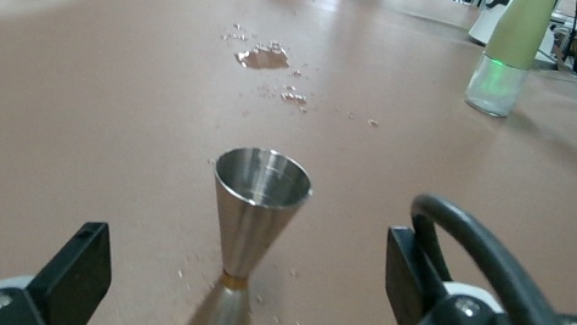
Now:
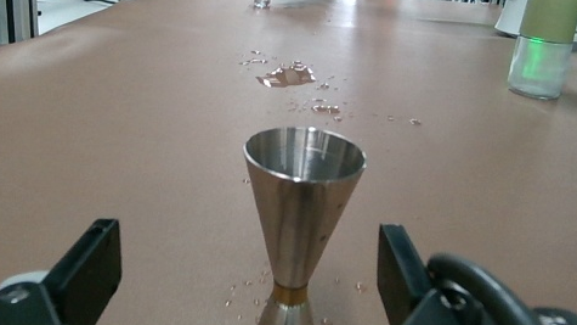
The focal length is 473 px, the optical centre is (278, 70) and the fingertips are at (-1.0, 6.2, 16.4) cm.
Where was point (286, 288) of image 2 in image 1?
[232, 277]
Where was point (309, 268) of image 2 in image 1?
[252, 264]
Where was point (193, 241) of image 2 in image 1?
[157, 213]
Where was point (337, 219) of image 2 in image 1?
[280, 232]
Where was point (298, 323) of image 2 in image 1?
[237, 305]
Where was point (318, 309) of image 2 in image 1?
[256, 289]
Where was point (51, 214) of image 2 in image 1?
[32, 173]
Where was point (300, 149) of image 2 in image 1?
[261, 166]
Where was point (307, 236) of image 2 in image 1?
[255, 244]
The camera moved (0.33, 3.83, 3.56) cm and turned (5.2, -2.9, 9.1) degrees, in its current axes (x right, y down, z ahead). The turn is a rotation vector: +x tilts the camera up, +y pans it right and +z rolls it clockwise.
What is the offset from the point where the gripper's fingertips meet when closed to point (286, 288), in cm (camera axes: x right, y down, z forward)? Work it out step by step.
In image 1: (232, 277)
Lens distortion: small
Corrected for the turn = (232, 277) rotated by (-5.2, 2.9, -9.1) degrees = (293, 333)
Parallax in y = 333 - 288 = 45 px
Pixels from centre = 333 - 70 = 263 px
Depth = (focal length * move down - pixels from centre * move ahead) / parallax = (473 * 3.83 - 263 * 3.56) / 45 = (1811.59 - 936.28) / 45 = 875.31 / 45 = 19.5 cm
Right of the camera = (x - centre x) * depth / focal length = (286 - 278) * 19.5 / 473 = 0.3 cm
Down from the camera = (y - centre y) * depth / focal length = (288 - 70) * 19.5 / 473 = 9.0 cm
From the fingertips = (right, down, depth) - fingertips = (0.3, 9.0, 19.5) - (-1.0, 6.2, 16.4) = (1.3, 2.8, 3.1) cm
Between the fingers? no
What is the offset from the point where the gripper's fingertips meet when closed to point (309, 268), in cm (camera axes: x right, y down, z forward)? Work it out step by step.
In image 1: (252, 264)
Lens distortion: small
Corrected for the turn = (252, 264) rotated by (-5.2, 2.9, -9.1) degrees = (311, 316)
Parallax in y = 316 - 268 = 48 px
Pixels from centre = 316 - 70 = 246 px
Depth = (focal length * move down - pixels from centre * move ahead) / parallax = (473 * 3.83 - 246 * 3.56) / 48 = (1811.59 - 875.76) / 48 = 935.83 / 48 = 19.5 cm
Right of the camera = (x - centre x) * depth / focal length = (309 - 278) * 19.5 / 473 = 1.3 cm
Down from the camera = (y - centre y) * depth / focal length = (268 - 70) * 19.5 / 473 = 8.2 cm
From the fingertips = (right, down, depth) - fingertips = (1.3, 8.2, 19.5) - (-1.0, 6.2, 16.4) = (2.3, 2.0, 3.1) cm
Between the fingers? no
